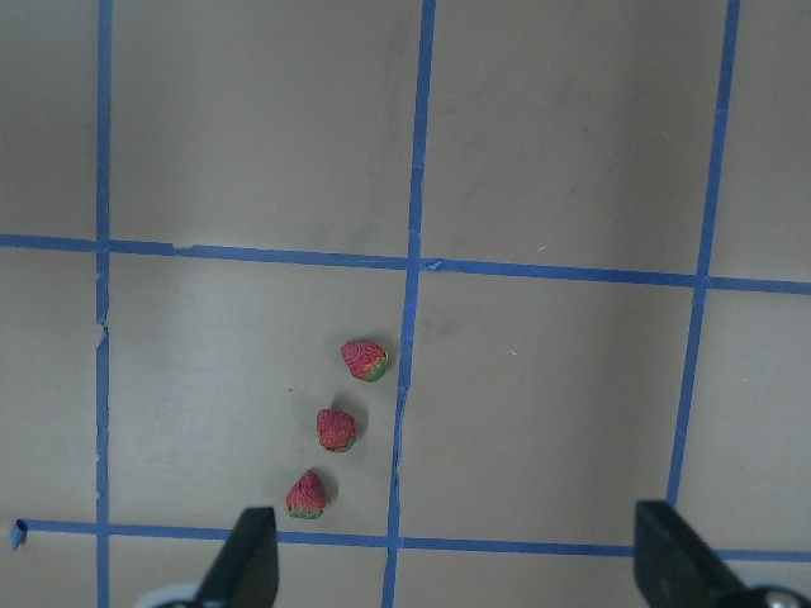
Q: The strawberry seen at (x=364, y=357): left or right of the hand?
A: From what I can see, left.
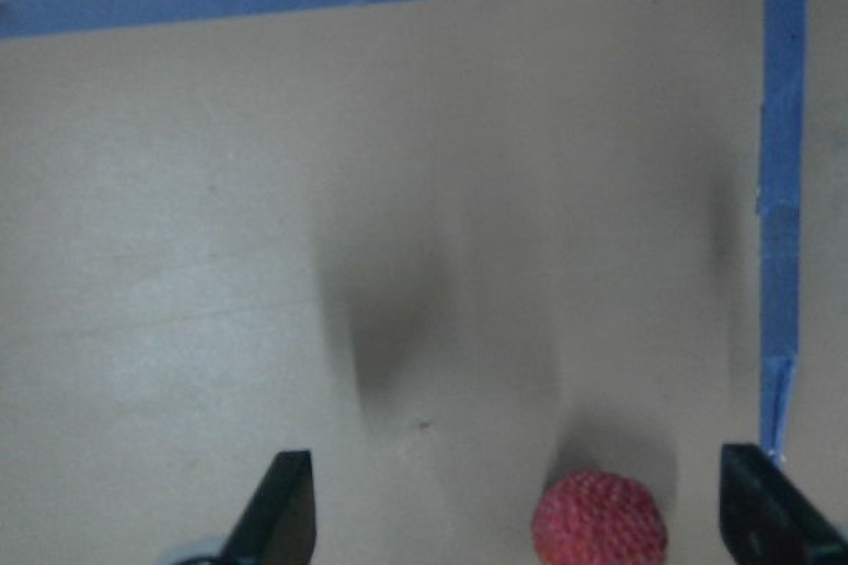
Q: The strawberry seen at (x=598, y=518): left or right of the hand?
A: From what I can see, right.
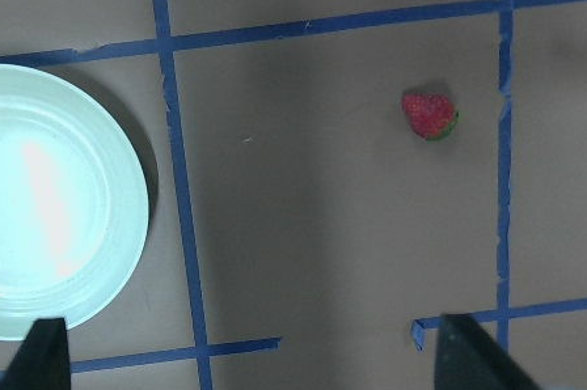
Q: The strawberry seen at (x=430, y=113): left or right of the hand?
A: From what I can see, right.
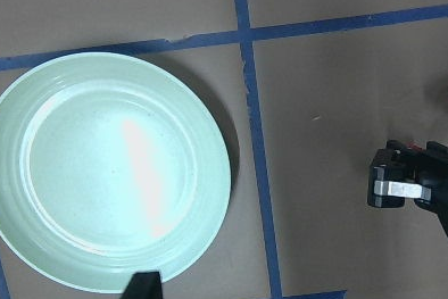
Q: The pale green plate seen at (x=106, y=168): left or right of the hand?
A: From what I can see, left.
